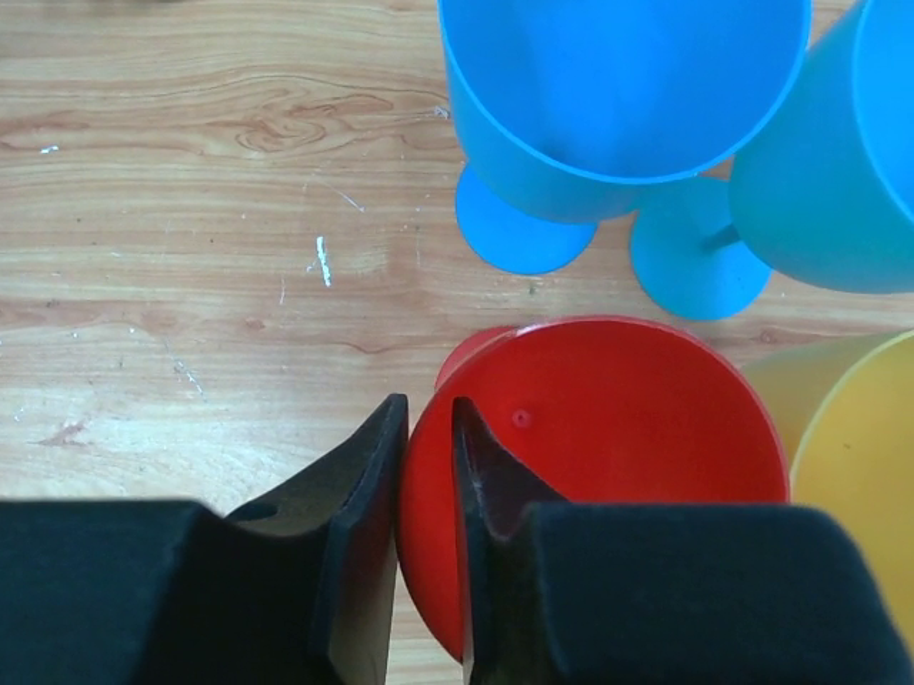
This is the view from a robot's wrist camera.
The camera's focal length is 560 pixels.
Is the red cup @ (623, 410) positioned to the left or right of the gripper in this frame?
Right.
